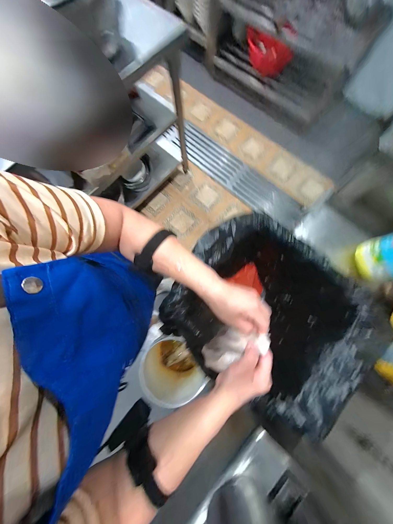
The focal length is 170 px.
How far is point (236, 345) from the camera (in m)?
0.300
